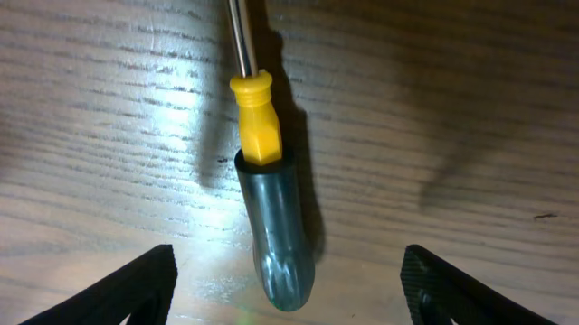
Query: How far are you from the screwdriver? Measure from the fingertips.
1. 14 mm
2. 9 mm
3. 23 mm
4. 38 mm
Result: 4
